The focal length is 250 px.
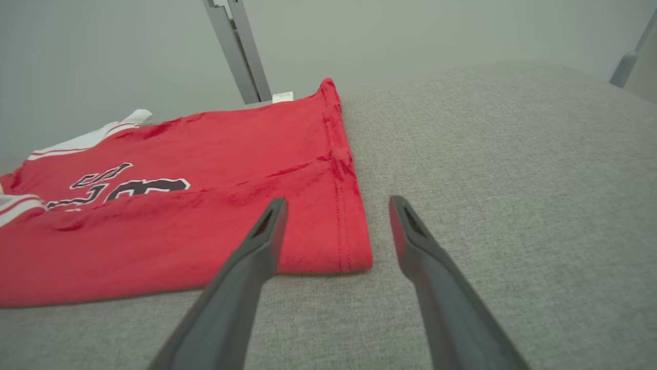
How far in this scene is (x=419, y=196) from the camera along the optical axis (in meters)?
0.175

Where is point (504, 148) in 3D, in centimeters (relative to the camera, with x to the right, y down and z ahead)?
(14.1, -2.9, 20.0)

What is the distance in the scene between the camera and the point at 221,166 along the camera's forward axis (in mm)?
229

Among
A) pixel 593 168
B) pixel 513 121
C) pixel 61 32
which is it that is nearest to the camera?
pixel 593 168

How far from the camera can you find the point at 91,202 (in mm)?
216

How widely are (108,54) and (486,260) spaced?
81.8 cm

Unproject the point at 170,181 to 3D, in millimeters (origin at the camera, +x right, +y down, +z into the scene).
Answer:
(-138, -3, 221)

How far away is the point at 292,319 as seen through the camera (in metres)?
0.131

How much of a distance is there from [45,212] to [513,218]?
0.370 metres

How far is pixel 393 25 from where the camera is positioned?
22.05 inches

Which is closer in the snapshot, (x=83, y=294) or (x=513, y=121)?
(x=83, y=294)

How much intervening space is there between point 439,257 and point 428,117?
204 mm

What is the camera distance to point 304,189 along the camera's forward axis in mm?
185

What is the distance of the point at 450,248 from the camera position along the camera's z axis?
14.6cm

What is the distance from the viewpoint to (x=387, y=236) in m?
0.157

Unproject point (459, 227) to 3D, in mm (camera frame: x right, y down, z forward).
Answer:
(81, 27, 154)

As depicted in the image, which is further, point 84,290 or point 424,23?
point 424,23

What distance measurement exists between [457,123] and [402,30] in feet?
1.463

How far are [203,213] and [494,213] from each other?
0.646 feet

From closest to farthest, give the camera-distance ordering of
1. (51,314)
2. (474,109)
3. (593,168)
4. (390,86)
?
(51,314), (593,168), (474,109), (390,86)

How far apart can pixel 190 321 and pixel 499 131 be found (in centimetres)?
25.3

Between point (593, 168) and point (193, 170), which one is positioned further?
point (193, 170)

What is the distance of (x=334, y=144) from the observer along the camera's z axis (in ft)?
0.712
